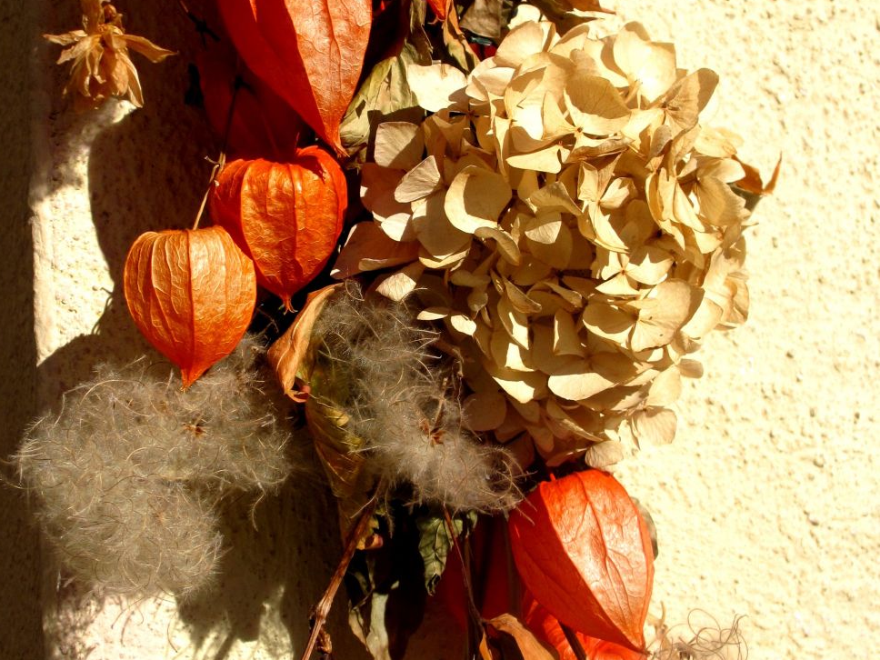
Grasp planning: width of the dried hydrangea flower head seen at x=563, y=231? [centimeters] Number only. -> 11
